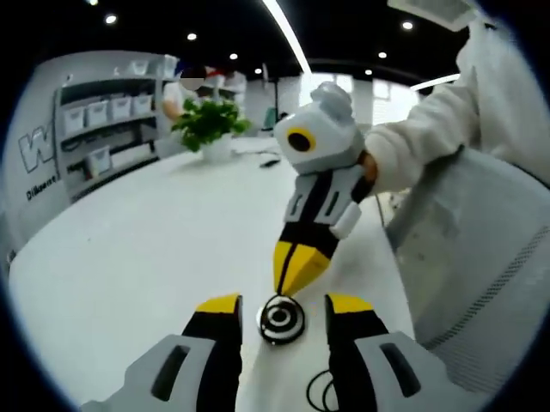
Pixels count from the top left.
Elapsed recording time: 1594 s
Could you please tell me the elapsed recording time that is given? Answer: The elapsed recording time is 1594 s.
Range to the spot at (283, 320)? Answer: 5.4 inches.
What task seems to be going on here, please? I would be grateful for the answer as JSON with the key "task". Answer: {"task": "handling a small round black and silver item on a white surface with two yellow-tipped grippers"}
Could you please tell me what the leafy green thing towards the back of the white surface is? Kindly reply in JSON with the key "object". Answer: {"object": "potted plant"}
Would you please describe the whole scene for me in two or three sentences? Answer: A wide-angle view shows a long white surface in a bright indoor room, with a gripper's yellow-tipped jaws at the bottom and a small round black and silver item between them. Another yellow-tipped device, held by someone in a light-coloured sleeve, reaches towards the same item. In the background there are shelves with white bins, a green plant and ceiling lights.
